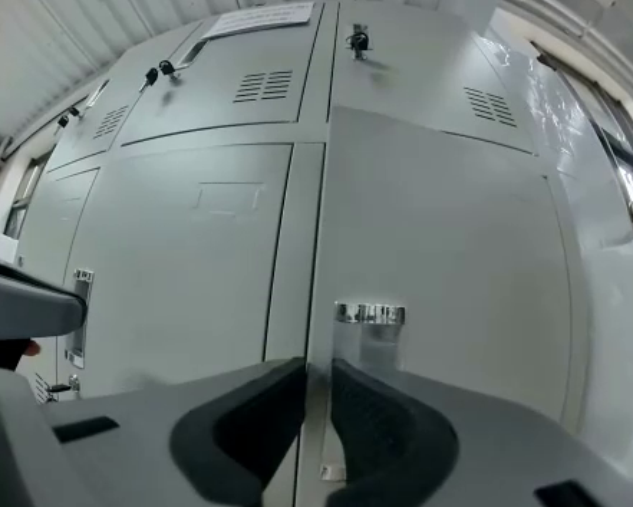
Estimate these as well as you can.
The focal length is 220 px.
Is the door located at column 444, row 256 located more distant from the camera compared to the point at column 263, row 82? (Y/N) N
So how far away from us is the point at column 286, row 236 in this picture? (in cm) ~17.3 centimetres
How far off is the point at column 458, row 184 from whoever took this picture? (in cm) ~15.9 centimetres
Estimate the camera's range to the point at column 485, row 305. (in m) ~0.138 metres
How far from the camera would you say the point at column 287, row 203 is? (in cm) ~18.0 centimetres
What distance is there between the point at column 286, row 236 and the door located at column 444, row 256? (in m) ~0.123 metres
